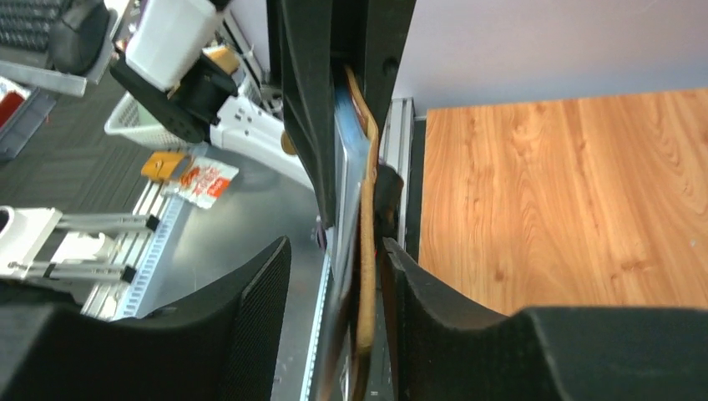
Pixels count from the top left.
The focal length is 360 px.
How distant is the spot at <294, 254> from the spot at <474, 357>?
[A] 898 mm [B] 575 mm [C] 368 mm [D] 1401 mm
[B]
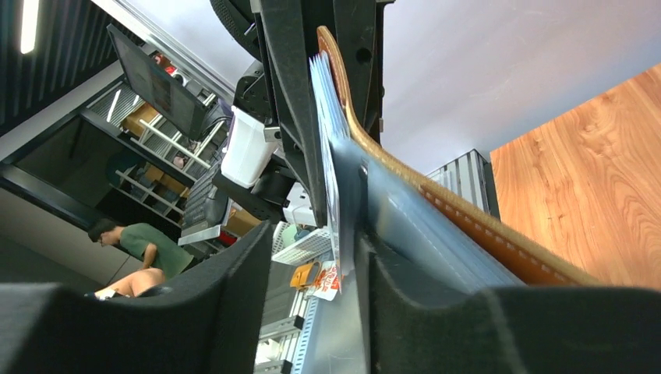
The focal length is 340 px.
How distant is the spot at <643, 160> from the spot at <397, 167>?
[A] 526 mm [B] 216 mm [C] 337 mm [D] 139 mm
[A]
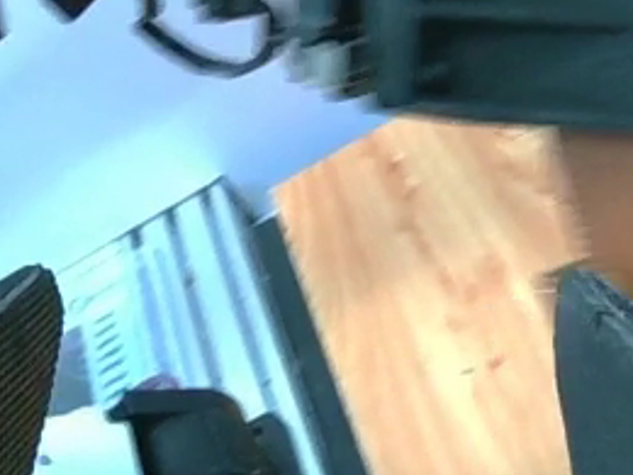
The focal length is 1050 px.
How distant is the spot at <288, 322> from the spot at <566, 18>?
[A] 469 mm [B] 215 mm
[A]
